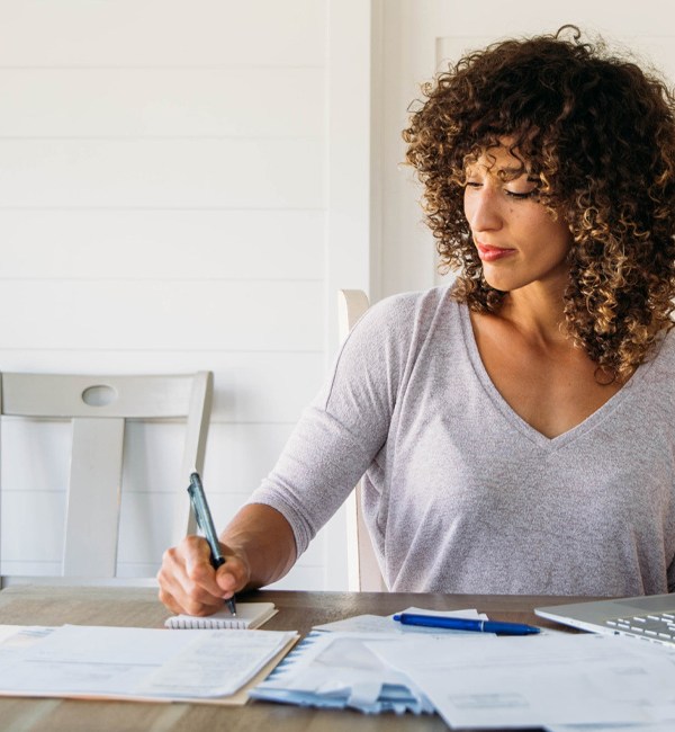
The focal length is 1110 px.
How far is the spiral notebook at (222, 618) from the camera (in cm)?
95.7
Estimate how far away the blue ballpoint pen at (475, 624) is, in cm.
91.1
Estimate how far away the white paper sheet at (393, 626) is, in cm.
93.4
